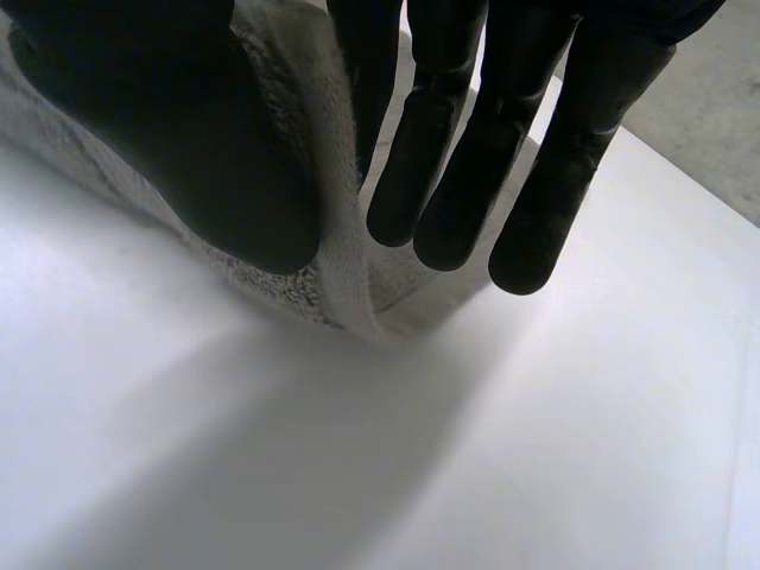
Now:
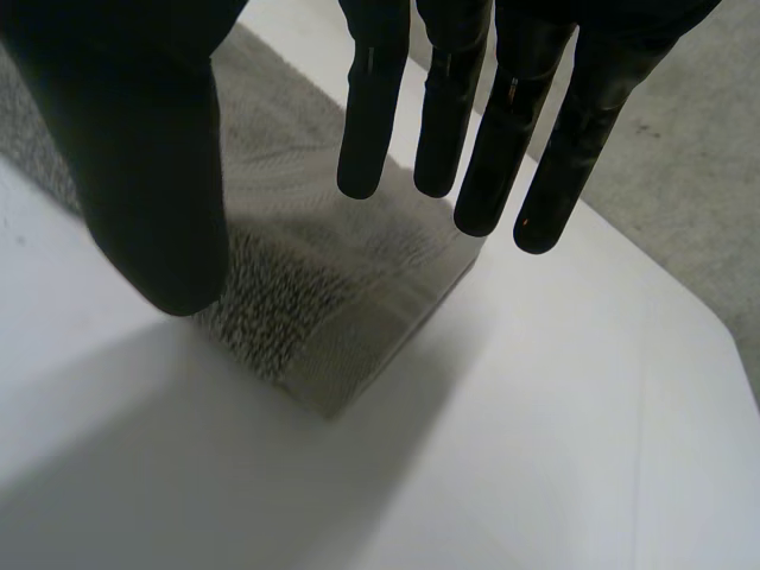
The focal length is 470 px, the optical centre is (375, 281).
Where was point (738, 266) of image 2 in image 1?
out of view
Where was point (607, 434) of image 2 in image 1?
[700, 441]
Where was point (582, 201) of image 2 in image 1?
[681, 171]
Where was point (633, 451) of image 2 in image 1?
[729, 460]
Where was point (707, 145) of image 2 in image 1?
out of view
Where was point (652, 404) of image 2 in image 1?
[754, 407]
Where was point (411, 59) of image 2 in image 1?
hidden
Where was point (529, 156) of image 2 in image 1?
[620, 125]
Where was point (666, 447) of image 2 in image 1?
out of view
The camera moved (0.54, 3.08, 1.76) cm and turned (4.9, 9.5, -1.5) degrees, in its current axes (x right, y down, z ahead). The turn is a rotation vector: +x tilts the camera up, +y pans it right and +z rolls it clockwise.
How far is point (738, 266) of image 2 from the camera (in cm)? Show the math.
In image 1: out of view, so can't triangulate
Estimated depth: about 55.3 cm
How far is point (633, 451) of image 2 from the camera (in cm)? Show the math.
In image 1: (729, 460)
Lens distortion: small
With the camera's turn undone = (729, 460) rotated by (-4.9, -9.5, 1.5) degrees = (624, 494)
Disparity in y = 494 - 451 = 43 px
Pixels from centre = 494 - 281 = 213 px
Depth = (focal length * move down - pixels from centre * move ahead) / disparity = (470 * 3.08 - 213 * 1.76) / 43 = (1447.6 - 374.88) / 43 = 1072.72 / 43 = 24.9 cm
